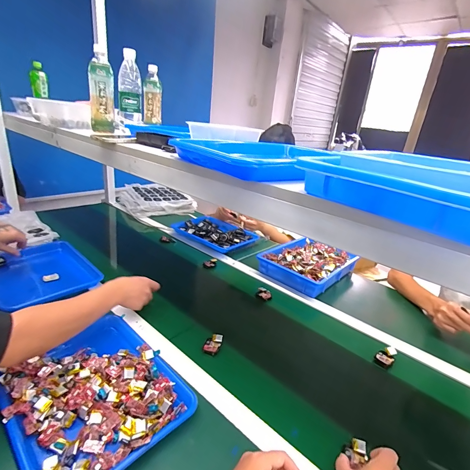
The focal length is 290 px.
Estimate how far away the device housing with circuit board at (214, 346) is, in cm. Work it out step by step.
Edges: (217, 333), (208, 354)
Physical size ≈ 5.3 cm
Apparent size = √((217 - 208)² + (354 - 333)²) = 23 px
Distance from the camera = focal length × physical size / apparent size = 290 × 5.3 / 23 = 66.8 cm
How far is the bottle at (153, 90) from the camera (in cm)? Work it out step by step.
Edges: (152, 64), (152, 124)
Physical size ≈ 21.1 cm
Apparent size = 124 - 64 = 60 px
Distance from the camera = focal length × physical size / apparent size = 290 × 21.1 / 60 = 102.0 cm
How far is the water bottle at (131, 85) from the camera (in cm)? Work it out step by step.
Edges: (130, 48), (129, 120)
Physical size ≈ 19.9 cm
Apparent size = √((130 - 129)² + (120 - 48)²) = 72 px
Distance from the camera = focal length × physical size / apparent size = 290 × 19.9 / 72 = 80.2 cm
